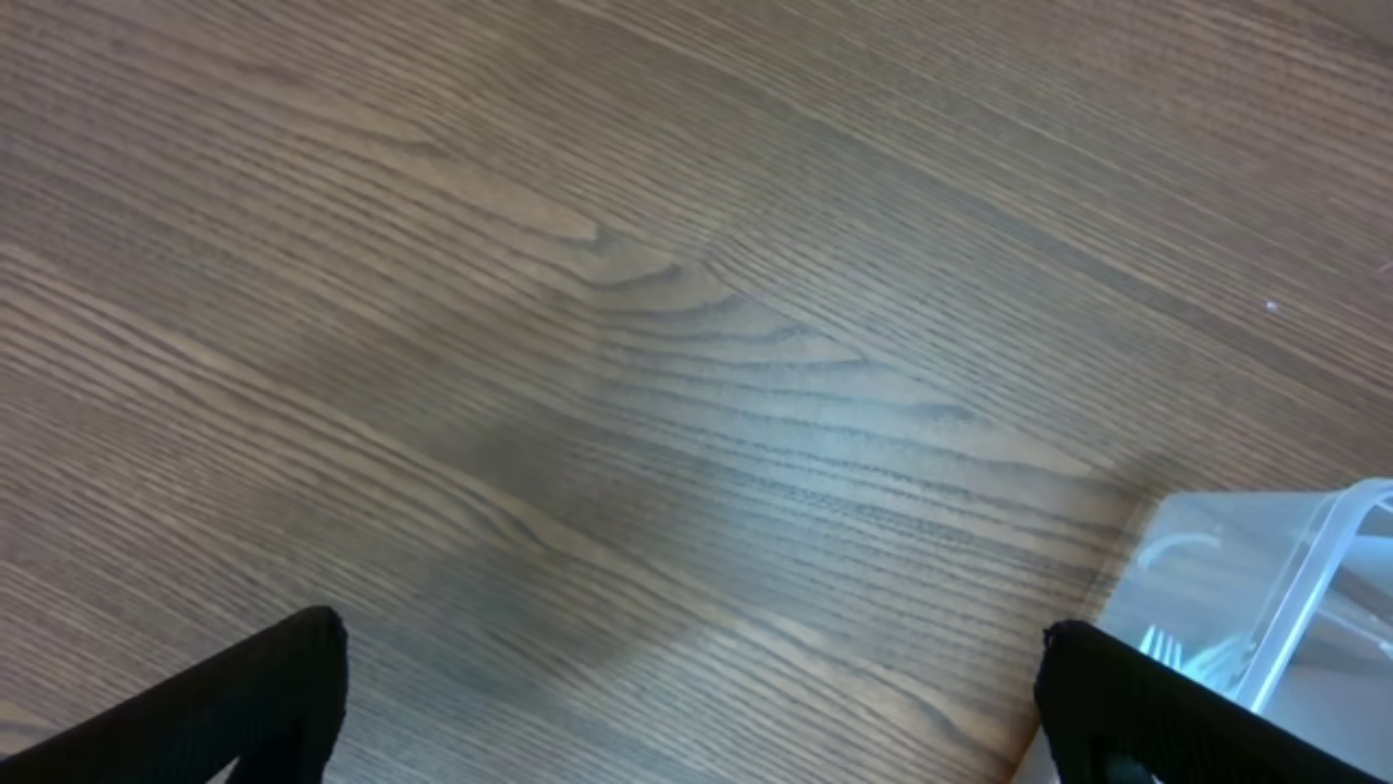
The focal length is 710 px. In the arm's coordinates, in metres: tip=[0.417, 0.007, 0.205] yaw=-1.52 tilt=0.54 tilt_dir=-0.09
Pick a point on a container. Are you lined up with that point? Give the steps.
Container: at (1250, 599)
Going straight down, the gripper lands at: (653, 512)
Error right in the picture ≈ 0.202 m
Error up in the picture ≈ -0.022 m
Picture right, in the arm's axes = (cos(yaw), sin(yaw)) = (cos(-1.52), sin(-1.52)) = (0.051, -0.999)
Picture up, in the arm's axes = (-sin(yaw), cos(yaw)) = (0.999, 0.051)
Move = error right * picture right + error up * picture up = 0.202 * (0.051, -0.999) + (-0.022) * (0.999, 0.051) = (-0.012, -0.203) m
Goal = tip + move = (0.417, 0.007) + (-0.012, -0.203) = (0.405, -0.196) m
Length of the move = sqrt((-0.012)^2 + (-0.203)^2) = 0.203 m
Lined up (within 0.02 m)? 0.203 >= 0.02, so no
